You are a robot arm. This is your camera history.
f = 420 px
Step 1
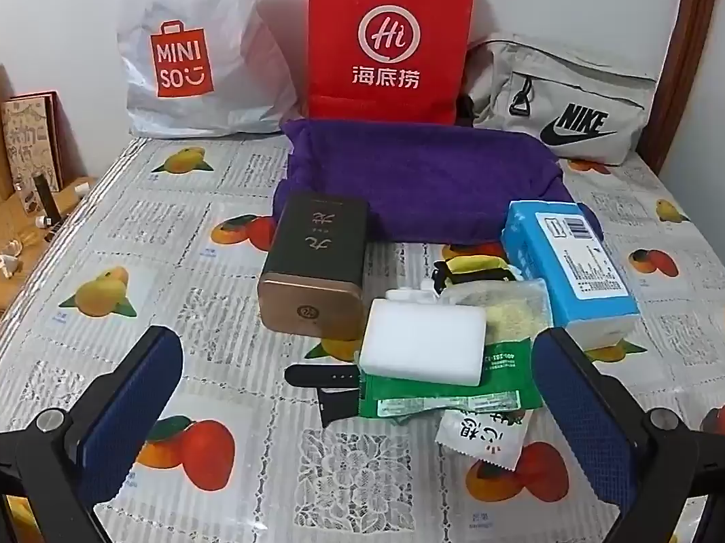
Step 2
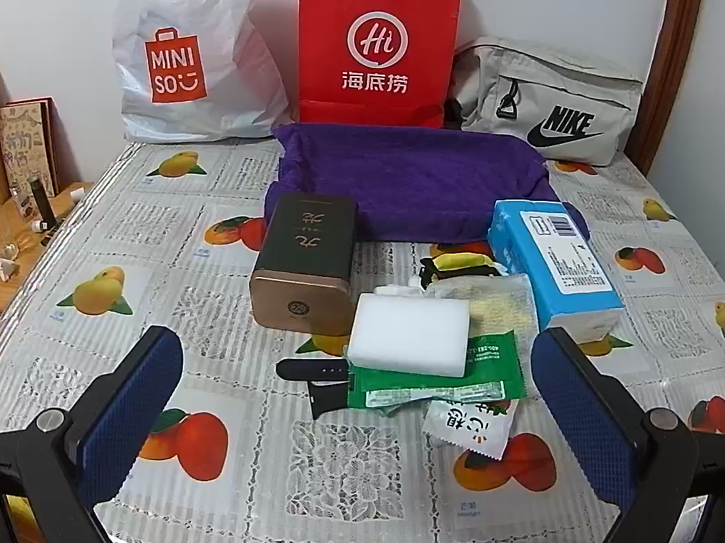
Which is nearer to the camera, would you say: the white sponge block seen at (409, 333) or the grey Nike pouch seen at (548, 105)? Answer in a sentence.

In the depth comparison of the white sponge block seen at (409, 333) and the grey Nike pouch seen at (548, 105), the closer one is the white sponge block.

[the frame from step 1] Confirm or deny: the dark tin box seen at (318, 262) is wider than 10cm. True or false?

false

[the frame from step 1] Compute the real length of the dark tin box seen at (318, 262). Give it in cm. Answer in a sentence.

Measured end to end, the dark tin box seen at (318, 262) is approximately 12.8cm.

